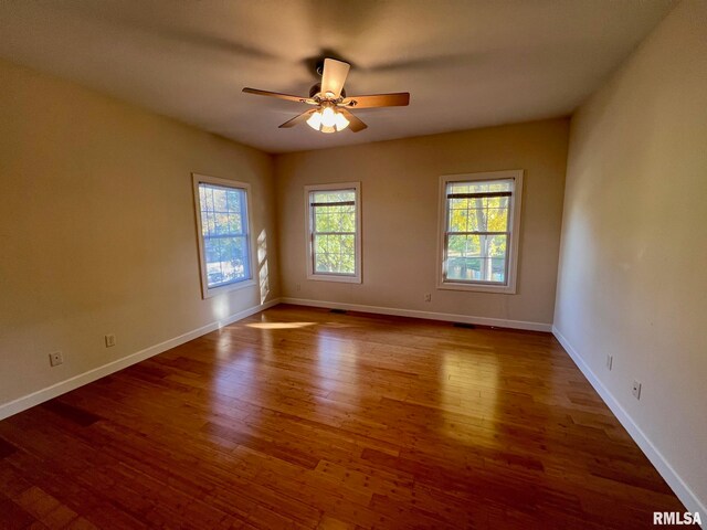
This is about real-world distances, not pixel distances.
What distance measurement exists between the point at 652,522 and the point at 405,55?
3010mm

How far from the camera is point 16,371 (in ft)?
7.11

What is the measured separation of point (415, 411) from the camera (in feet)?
7.07

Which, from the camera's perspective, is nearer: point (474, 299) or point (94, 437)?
point (94, 437)

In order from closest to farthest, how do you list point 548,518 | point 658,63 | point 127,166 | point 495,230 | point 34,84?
point 548,518
point 658,63
point 34,84
point 127,166
point 495,230

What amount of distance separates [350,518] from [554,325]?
343 cm

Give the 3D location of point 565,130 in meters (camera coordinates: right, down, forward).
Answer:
(2.49, -1.58, 3.35)

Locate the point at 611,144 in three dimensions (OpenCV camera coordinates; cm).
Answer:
(212, -99, 234)

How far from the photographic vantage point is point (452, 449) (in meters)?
1.78

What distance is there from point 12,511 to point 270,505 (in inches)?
50.1

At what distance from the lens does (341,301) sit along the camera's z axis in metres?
4.80

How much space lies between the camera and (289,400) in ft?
7.57

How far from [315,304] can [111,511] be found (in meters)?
3.65

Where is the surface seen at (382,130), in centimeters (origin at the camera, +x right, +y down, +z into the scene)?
(38, -175, 371)

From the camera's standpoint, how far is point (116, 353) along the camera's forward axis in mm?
2818

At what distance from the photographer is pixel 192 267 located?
11.8 feet

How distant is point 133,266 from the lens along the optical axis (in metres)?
2.93

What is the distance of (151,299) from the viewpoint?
3.13 meters

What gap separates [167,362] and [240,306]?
1459mm

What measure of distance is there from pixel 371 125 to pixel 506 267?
2.55 meters

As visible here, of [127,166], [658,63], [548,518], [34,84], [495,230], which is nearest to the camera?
[548,518]

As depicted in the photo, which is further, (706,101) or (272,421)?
(272,421)

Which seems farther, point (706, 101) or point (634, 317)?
point (634, 317)
